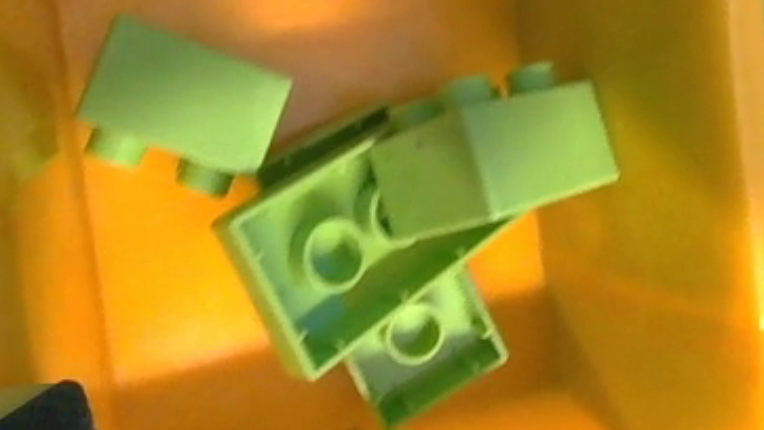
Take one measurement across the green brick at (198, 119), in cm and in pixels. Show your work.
True span ≈ 3.1 cm
Opposite edges: (92, 78), (267, 146)
Apparent span = √((267 - 92)² + (146 - 78)²) = 188 px
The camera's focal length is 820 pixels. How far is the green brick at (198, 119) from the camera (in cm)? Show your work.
Depth = focal length · true span / apparent span = 820 · 3.1 / 188 = 13.5 cm
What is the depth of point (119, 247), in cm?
16.8
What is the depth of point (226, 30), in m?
0.173
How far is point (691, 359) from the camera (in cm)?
15.2
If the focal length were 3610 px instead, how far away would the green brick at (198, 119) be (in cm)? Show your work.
Depth = focal length · true span / apparent span = 3610 · 3.1 / 188 = 59.5 cm
